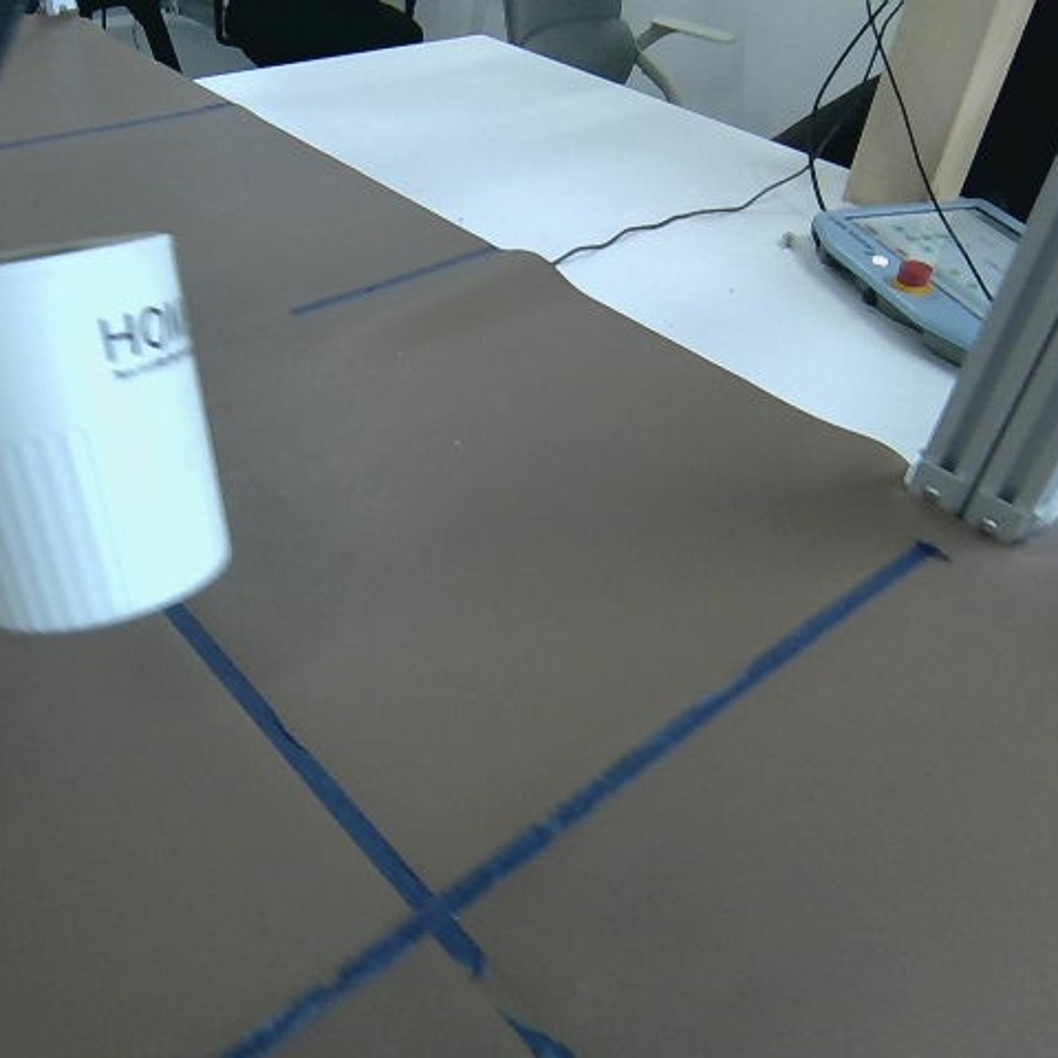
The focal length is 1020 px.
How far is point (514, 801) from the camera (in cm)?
40.9
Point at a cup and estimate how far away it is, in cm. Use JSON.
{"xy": [45, 362], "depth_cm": 27.6}
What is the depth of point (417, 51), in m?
1.557
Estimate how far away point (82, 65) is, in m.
1.120
